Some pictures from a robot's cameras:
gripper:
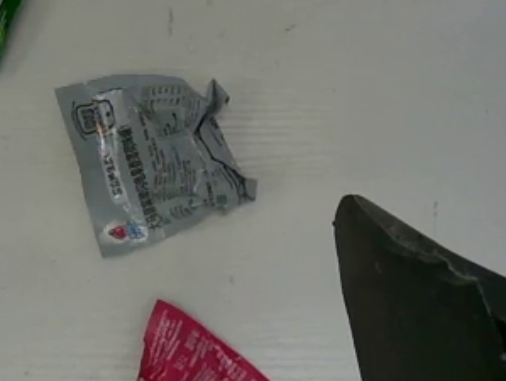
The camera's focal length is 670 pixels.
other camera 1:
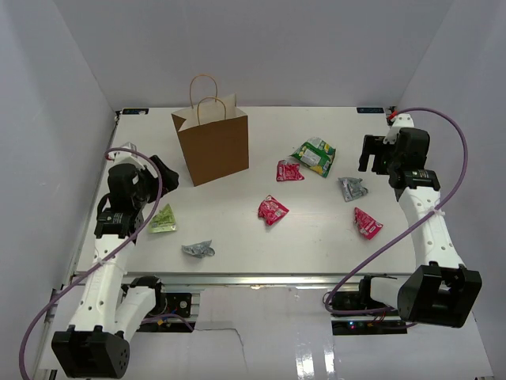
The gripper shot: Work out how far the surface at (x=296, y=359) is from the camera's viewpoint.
349 millimetres
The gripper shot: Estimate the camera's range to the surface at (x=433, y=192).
356 millimetres
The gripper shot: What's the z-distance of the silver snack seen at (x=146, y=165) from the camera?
327 millimetres
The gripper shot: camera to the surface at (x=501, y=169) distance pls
360 millimetres
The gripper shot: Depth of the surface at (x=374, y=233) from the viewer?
126 millimetres
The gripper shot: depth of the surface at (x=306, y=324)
350 millimetres
